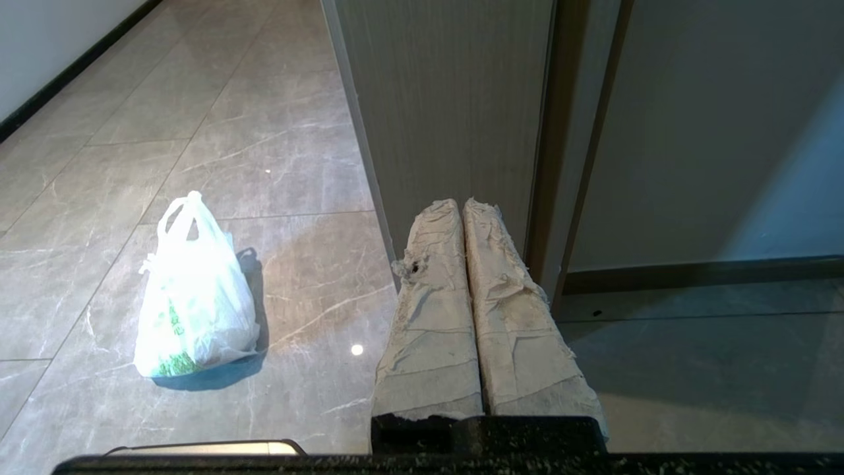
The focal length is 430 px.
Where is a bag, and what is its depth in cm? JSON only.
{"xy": [192, 304], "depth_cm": 77.4}
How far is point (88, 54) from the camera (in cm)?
195.8
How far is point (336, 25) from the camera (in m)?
0.364
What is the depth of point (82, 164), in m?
1.421
